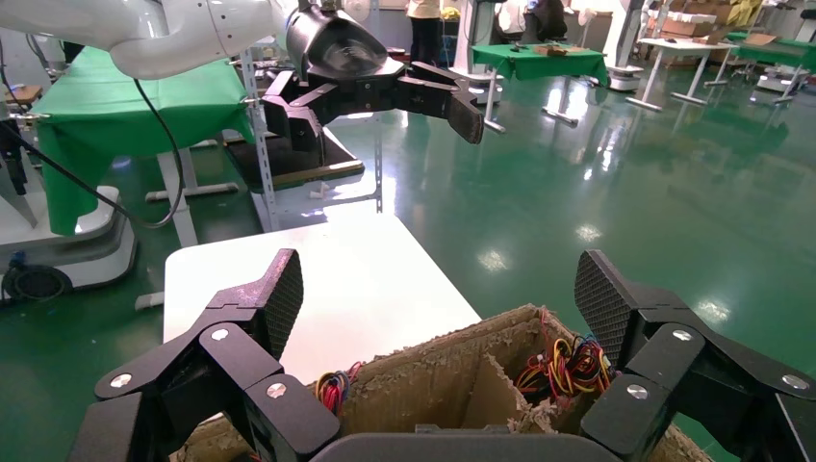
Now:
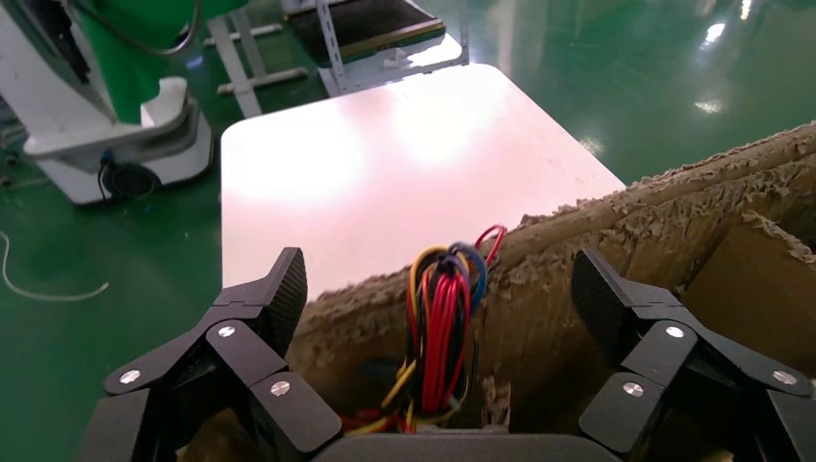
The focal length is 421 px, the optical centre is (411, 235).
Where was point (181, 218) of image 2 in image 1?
[89, 323]
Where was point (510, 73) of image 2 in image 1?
[420, 202]
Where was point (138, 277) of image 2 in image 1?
[26, 387]
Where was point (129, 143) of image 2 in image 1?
[46, 247]
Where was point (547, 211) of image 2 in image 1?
[423, 335]
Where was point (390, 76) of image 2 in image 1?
[315, 205]
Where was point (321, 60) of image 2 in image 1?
[254, 185]
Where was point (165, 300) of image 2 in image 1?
[56, 413]
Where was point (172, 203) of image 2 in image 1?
[81, 307]
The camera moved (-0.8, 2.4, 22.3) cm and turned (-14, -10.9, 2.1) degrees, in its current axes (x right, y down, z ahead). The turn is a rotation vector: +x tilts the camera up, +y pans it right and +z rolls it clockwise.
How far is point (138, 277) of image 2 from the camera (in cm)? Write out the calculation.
Same point in image 1: (26, 387)
Lens distortion: small
With the camera's turn undone = (26, 387) rotated by (14, 10.9, -2.1) degrees = (170, 276)
Parallax in x = 170 - 138 = 32 px
Pixels from centre = 170 - 411 = -241 px
Depth = (focal length * move right - pixels from centre * move ahead) / parallax = (421 * (-0.8) - (-241) * 22.3) / 32 = (-336.8 - (-5374.3)) / 32 = 5037.5 / 32 = 157.4 cm
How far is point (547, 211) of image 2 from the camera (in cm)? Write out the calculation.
Same point in image 1: (423, 335)
Lens distortion: small
With the camera's turn undone = (423, 335) rotated by (14, 10.9, -2.1) degrees = (505, 229)
Parallax in x = 505 - 547 = -42 px
Pixels from centre = 505 - 411 = 94 px
Depth = (focal length * move right - pixels from centre * move ahead) / parallax = (421 * (-0.8) - 94 * 22.3) / (-42) = (-336.8 - 2096.2) / (-42) = -2433 / (-42) = 57.9 cm
